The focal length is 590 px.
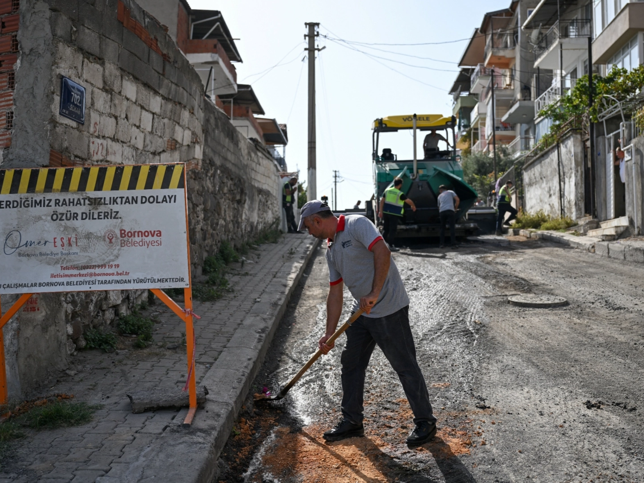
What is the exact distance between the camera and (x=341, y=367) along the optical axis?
213 inches

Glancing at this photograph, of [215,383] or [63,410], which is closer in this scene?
[63,410]

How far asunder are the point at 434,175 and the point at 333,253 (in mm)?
10480

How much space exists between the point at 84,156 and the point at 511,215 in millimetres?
16325

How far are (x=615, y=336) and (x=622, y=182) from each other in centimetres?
1015

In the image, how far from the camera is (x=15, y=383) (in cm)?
410

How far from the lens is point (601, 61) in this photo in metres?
22.2

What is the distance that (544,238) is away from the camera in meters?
15.0

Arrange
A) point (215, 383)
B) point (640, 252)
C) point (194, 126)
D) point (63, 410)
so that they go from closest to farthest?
point (63, 410)
point (215, 383)
point (194, 126)
point (640, 252)

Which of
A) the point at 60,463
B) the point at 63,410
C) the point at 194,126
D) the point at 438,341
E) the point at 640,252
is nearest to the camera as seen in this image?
the point at 60,463

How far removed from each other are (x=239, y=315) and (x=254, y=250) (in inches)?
238

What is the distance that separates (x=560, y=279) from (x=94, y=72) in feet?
22.4

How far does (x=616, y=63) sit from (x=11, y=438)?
2267 centimetres

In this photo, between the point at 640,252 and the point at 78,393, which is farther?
the point at 640,252

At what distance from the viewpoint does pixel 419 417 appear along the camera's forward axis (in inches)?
147

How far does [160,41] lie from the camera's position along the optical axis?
23.0 feet

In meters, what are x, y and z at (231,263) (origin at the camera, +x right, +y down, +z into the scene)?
(-1.58, 0.38, 10.39)

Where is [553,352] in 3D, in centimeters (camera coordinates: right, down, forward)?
(204, 98, 527)

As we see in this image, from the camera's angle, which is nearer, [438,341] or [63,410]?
[63,410]

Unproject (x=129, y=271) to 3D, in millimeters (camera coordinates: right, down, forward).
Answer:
(-1249, 196, 3845)

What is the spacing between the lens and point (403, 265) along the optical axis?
10.9 m

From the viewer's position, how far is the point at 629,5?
61.5 ft

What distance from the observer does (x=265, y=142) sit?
45.8 m
